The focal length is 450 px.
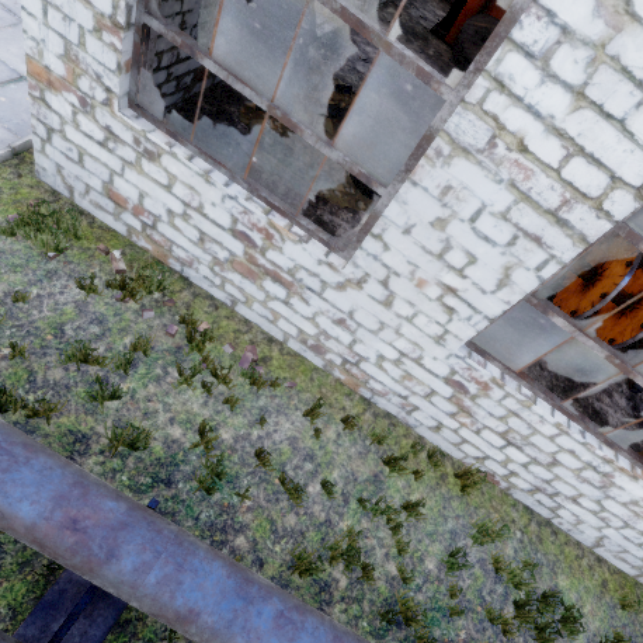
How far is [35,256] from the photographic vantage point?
5.68 meters

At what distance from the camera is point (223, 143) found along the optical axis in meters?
7.69

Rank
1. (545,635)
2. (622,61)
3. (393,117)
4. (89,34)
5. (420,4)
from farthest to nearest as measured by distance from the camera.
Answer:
1. (420,4)
2. (393,117)
3. (545,635)
4. (89,34)
5. (622,61)

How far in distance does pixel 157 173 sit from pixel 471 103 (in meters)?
3.56

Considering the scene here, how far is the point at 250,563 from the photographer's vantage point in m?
4.76

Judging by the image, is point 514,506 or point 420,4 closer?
point 514,506

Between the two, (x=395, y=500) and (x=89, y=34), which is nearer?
(x=89, y=34)

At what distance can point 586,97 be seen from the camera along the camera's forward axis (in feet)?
9.99

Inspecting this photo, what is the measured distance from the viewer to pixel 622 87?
9.57 ft

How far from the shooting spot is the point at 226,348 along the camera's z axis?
19.6 ft

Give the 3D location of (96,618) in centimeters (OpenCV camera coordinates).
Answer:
(-175, 234, 368)

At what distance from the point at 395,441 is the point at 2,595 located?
4.38 m

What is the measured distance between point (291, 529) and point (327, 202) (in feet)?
17.4

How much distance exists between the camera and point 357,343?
5.75 meters

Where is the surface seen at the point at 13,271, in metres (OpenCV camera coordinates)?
(-3.50, -0.57, 5.48)

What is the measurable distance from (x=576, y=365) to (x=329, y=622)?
21.9 feet

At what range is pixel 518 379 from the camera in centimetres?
519

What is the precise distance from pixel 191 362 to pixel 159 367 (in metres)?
0.36

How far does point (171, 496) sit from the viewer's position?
483 centimetres

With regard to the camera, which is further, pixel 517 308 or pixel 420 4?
pixel 420 4

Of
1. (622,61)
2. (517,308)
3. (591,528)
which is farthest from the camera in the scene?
(517,308)

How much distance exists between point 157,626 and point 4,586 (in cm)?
131

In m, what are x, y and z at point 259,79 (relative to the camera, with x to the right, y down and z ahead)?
(-1.19, -4.78, 9.04)
